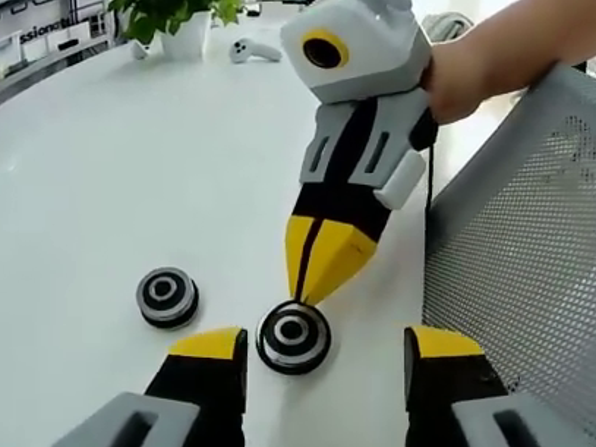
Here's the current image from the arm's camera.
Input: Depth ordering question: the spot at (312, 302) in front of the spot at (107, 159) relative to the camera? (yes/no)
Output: yes
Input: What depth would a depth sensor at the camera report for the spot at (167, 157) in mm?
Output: 341 mm
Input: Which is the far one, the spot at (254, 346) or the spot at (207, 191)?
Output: the spot at (207, 191)
